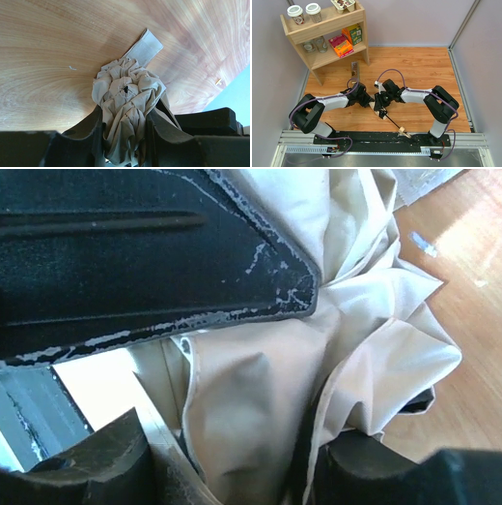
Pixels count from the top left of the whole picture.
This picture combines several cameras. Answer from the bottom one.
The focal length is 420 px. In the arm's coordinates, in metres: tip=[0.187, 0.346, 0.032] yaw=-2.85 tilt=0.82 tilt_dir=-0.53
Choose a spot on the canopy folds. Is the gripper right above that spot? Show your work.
Canopy folds: pixel (281, 386)
Spot straight below the gripper: (246, 368)
Offset right in the picture ≈ 0.043 m
Offset up in the picture ≈ 0.022 m, ignoring height (the point only appears below the landing spot because of the viewpoint)
Picture right, in the arm's axes = (cos(yaw), sin(yaw)) = (cos(-2.85), sin(-2.85)) = (-0.958, -0.287)
Picture up, in the arm's axes = (-sin(yaw), cos(yaw)) = (0.287, -0.958)
Move = offset right × picture right + offset up × picture up = 0.043 × (-0.958, -0.287) + 0.022 × (0.287, -0.958) = (-0.035, -0.033) m
Goal = tip + move = (0.187, 0.346) + (-0.035, -0.033) = (0.152, 0.313) m
Distance to move = √((-0.035)² + (-0.033)²) = 0.048 m
Lined up (within 0.02 m)? 0.048 ≥ 0.02, so no
